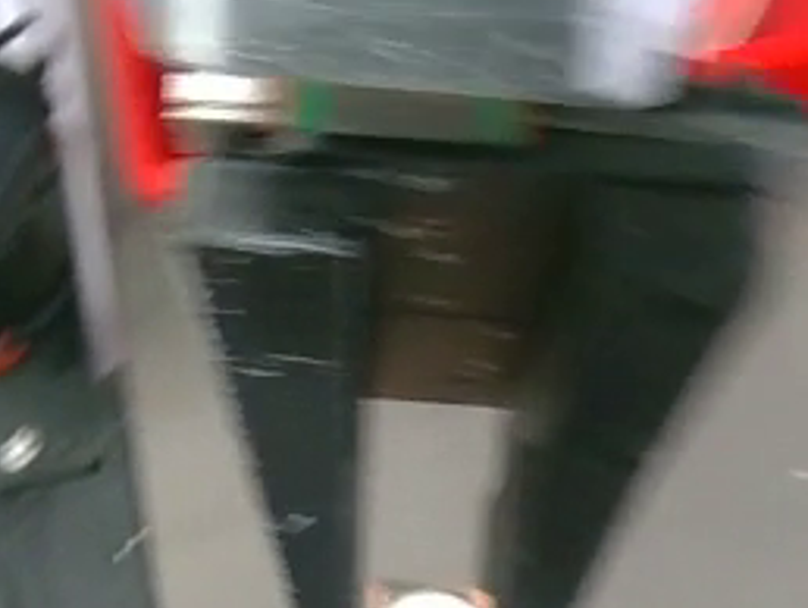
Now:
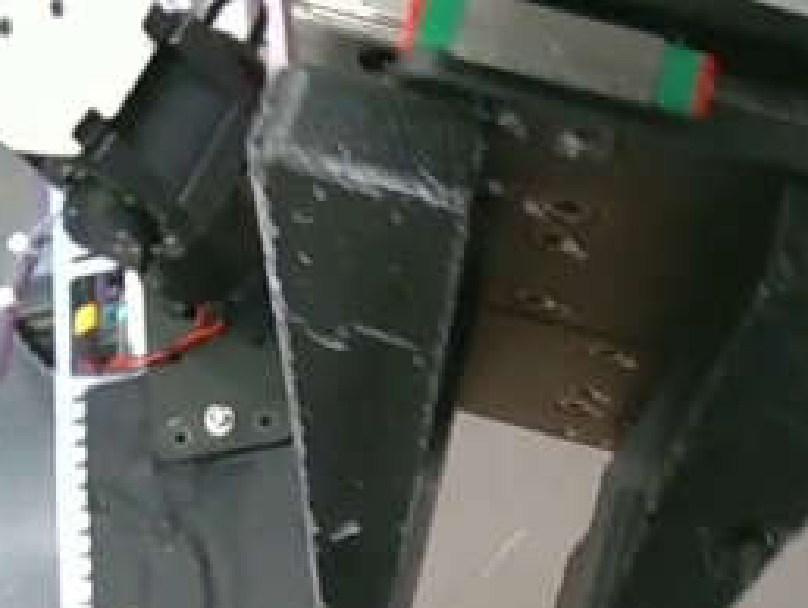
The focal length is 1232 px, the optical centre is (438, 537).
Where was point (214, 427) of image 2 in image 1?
[15, 458]
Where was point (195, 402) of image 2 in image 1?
out of view
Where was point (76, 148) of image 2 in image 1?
out of view
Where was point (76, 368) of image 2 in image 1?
out of view
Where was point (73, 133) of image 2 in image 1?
out of view
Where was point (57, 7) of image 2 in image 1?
out of view
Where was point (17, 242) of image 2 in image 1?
out of view
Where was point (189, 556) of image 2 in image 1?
out of view
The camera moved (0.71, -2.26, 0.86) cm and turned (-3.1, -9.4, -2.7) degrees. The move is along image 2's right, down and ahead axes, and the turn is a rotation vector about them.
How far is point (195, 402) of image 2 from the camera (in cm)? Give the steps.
Same point in image 1: out of view, so can't triangulate
Depth ≈ 55.5 cm
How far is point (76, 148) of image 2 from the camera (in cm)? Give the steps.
Same point in image 1: out of view, so can't triangulate
Depth ≈ 43.2 cm
